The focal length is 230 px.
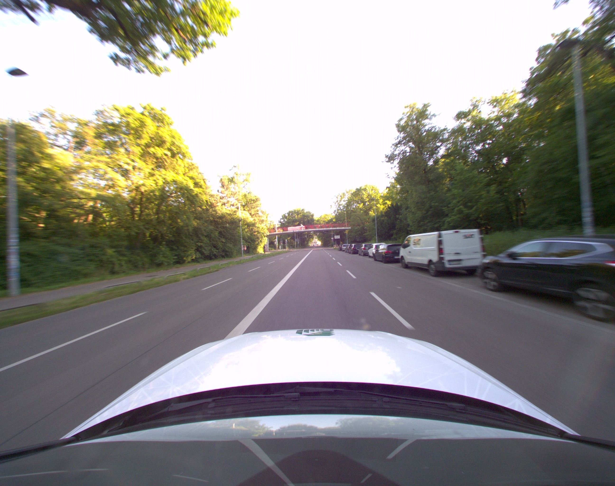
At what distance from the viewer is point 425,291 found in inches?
281

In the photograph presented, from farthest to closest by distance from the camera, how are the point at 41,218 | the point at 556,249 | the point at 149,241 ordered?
the point at 149,241 > the point at 41,218 > the point at 556,249

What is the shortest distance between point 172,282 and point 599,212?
2613cm

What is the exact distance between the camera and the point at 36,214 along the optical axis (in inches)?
456

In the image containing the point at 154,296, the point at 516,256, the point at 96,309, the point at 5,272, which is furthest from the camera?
the point at 5,272

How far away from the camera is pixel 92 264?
1263cm

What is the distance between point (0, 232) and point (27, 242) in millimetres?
1136

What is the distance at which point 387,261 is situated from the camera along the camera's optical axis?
18235 millimetres

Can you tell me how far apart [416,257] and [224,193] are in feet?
105

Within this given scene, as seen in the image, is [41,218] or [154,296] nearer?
[154,296]

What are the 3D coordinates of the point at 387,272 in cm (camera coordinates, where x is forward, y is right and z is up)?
(1168, 382, -155)

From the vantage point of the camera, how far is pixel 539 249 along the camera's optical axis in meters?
5.37

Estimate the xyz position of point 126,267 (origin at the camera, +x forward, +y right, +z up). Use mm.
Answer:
(15460, -12457, -1724)

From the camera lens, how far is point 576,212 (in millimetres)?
14669

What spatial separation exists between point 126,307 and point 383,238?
118 feet

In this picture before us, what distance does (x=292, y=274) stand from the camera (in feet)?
38.7

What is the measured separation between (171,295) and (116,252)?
10529mm

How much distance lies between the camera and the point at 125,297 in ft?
27.5

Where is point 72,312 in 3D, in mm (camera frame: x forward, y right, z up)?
(6485, -6751, -1972)

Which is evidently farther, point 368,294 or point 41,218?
point 41,218

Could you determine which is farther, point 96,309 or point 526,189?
point 526,189

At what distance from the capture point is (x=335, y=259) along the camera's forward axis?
2218 cm

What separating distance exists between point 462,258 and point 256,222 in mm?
45284
